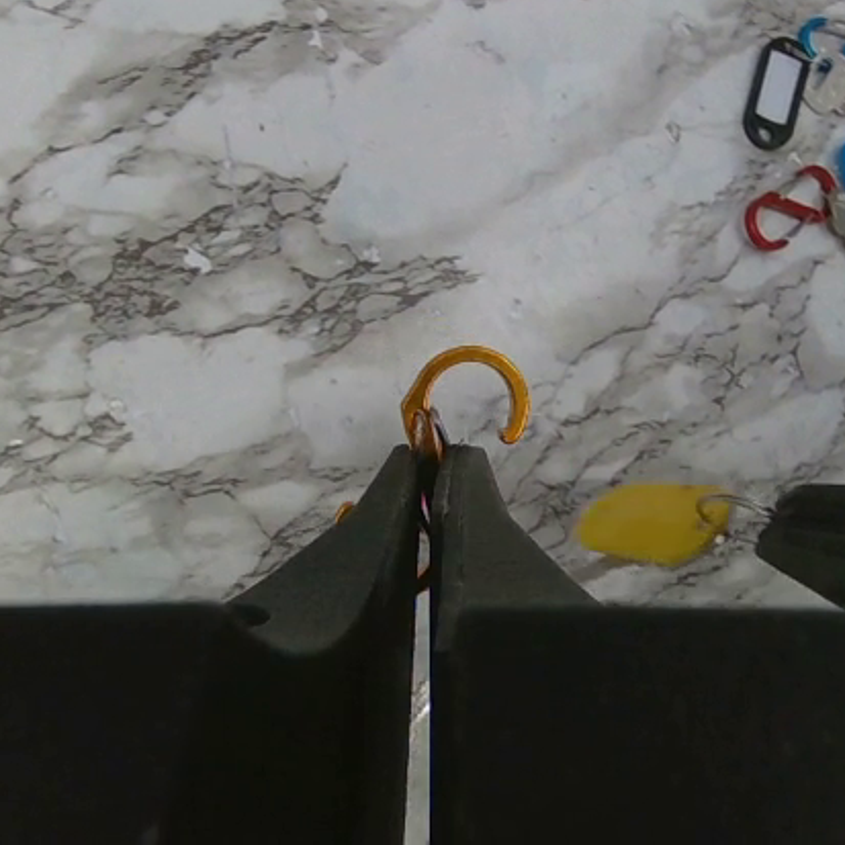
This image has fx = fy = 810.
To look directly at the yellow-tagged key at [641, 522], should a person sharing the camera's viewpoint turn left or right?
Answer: Right.
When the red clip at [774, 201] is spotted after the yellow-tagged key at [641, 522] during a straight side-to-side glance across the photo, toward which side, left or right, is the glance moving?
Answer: Right.
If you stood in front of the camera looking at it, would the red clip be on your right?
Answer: No.
